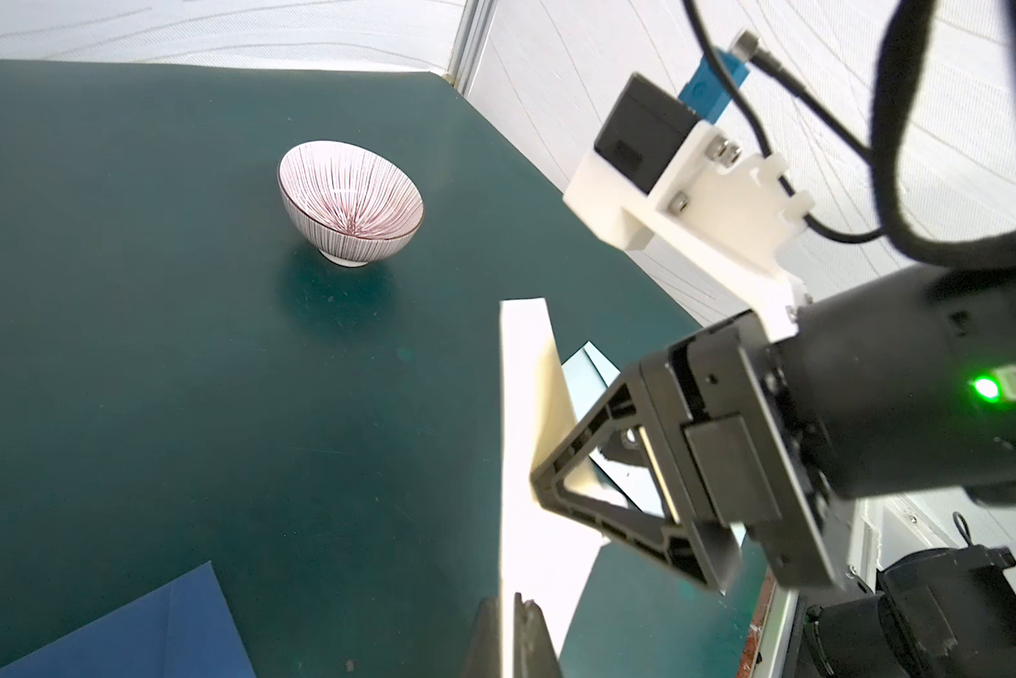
Before I do anything, I need to know how wide the striped bowl is. 113 mm.
Estimate depth: the striped bowl. 395 mm.
